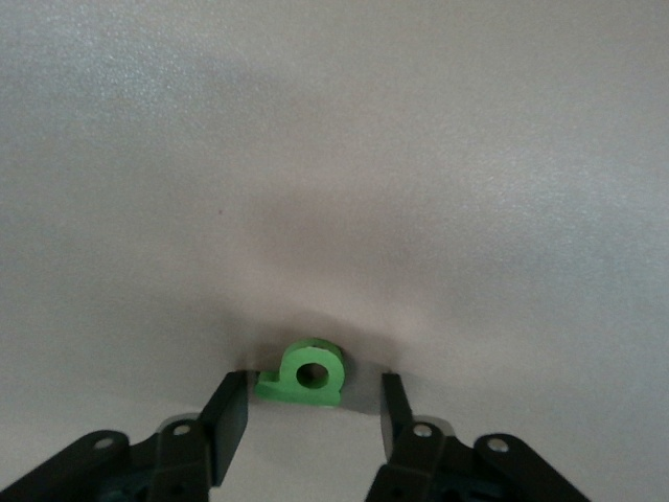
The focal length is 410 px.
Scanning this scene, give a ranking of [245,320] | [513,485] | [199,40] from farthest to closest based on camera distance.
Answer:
[245,320], [199,40], [513,485]

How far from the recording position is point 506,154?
13.5cm

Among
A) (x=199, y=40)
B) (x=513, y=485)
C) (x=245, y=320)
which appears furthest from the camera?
(x=245, y=320)

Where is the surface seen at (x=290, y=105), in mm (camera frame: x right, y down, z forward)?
(-16, -49, 131)

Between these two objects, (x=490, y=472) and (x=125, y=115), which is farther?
(x=125, y=115)

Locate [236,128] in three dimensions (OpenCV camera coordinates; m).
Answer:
(-0.033, -0.042, 0.133)

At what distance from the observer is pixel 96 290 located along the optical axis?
14.6cm

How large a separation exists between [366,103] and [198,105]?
55mm

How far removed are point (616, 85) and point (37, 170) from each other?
19.4 cm

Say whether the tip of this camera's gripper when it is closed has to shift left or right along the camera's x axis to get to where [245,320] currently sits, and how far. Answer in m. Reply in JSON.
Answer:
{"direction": "left", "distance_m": 0.024}

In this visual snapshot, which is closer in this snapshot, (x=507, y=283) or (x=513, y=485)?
(x=513, y=485)

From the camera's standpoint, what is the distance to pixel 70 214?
14.0 cm

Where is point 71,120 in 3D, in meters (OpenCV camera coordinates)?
(-0.088, -0.044, 0.133)

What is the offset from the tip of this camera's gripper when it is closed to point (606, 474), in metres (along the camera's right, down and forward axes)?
(0.121, 0.028, 0.001)

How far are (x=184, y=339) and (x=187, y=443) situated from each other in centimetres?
5.0

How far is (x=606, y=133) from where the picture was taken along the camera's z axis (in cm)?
13.3

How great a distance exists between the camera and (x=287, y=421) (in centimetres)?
15.9

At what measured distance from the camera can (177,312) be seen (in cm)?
14.8

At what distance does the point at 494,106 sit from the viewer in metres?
0.13

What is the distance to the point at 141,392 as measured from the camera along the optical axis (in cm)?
15.6

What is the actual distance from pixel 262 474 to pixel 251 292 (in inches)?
3.09

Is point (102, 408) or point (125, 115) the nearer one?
point (125, 115)

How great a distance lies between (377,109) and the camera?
0.13 m

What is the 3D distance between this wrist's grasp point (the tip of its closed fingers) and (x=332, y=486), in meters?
0.03

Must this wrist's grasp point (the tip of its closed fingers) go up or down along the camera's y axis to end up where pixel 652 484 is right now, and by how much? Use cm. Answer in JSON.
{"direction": "down", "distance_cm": 3.3}

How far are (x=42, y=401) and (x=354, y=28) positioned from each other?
0.586 ft

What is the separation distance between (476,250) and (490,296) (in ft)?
0.06
